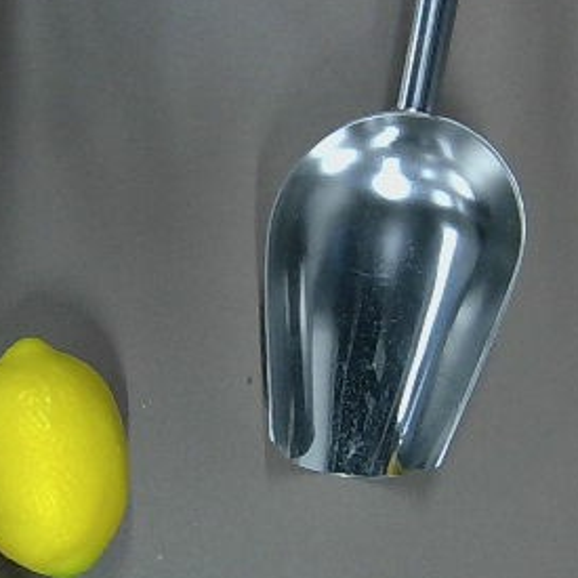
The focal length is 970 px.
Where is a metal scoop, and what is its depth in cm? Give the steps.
Location: (394, 240)
Opposite edges: (325, 138), (519, 203)
Apparent size = √((519 - 325)² + (203 - 138)²) = 205 px
True size ≈ 7.7 cm
Depth = focal length × true size / apparent size = 970 × 7.7 / 205 = 36.4 cm
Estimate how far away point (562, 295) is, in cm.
40.7
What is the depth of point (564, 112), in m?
0.41
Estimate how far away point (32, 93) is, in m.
0.41
